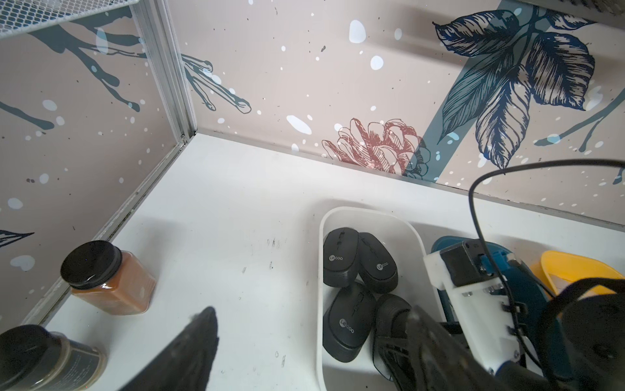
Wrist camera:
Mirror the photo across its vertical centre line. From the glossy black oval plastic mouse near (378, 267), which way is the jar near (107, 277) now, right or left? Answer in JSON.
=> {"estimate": "right"}
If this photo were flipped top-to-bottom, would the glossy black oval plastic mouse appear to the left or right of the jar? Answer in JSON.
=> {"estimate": "right"}
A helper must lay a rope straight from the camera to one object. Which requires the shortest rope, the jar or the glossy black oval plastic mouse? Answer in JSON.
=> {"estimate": "the jar"}
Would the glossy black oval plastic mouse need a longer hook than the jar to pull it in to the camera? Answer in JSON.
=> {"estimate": "yes"}
